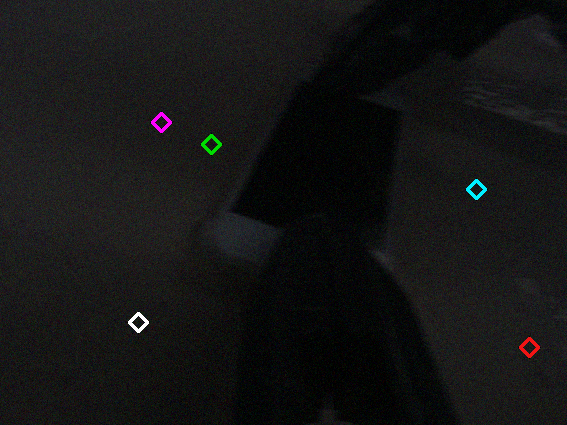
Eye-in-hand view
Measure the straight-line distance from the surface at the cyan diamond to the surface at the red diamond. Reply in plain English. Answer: Going straight from the surface at the cyan diamond to the surface at the red diamond covers 2.5 inches.
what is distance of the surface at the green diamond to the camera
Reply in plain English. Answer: The surface at the green diamond lies at roughly 5.1 inches from the camera.
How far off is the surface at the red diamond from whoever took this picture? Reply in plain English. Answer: The surface at the red diamond lies at roughly 3.9 inches from the camera.
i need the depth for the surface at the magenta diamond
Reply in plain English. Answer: The surface at the magenta diamond lies at roughly 5.3 inches from the camera.
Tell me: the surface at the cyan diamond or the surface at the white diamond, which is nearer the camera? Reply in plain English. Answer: Of the two, the surface at the cyan diamond and the surface at the white diamond, the one nearest the camera is the surface at the white diamond.
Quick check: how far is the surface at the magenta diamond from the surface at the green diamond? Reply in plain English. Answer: The surface at the magenta diamond and the surface at the green diamond are 0.9 inches apart.
